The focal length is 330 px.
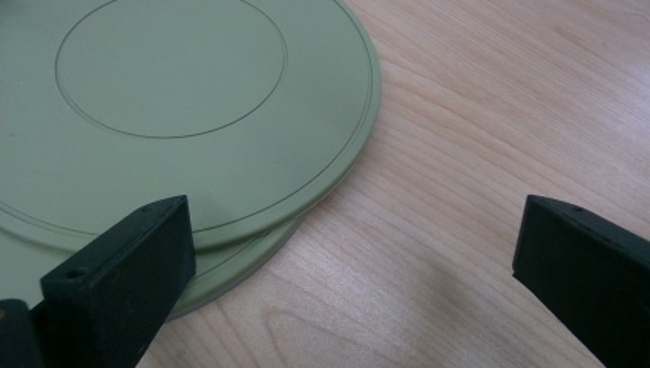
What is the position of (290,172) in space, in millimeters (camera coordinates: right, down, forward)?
(-11, -4, 111)

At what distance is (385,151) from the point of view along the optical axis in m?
0.14

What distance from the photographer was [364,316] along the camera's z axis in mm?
107

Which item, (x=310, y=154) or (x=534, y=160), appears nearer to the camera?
(x=310, y=154)

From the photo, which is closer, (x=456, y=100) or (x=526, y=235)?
(x=526, y=235)

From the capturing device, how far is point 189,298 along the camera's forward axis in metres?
0.09

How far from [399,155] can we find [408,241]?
0.122ft

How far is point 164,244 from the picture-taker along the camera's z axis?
0.07 metres

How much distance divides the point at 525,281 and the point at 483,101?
10.2cm

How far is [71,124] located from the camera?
97 millimetres

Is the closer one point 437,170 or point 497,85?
point 437,170

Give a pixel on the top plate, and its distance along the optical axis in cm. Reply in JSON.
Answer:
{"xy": [177, 98], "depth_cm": 10.5}

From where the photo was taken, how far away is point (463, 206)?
0.13m

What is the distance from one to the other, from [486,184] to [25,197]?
0.15 meters

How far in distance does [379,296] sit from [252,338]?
42 mm

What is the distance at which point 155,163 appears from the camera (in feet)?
0.31

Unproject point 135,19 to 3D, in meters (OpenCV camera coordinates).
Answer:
(-0.072, -0.063, 0.126)

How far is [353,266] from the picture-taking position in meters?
0.11
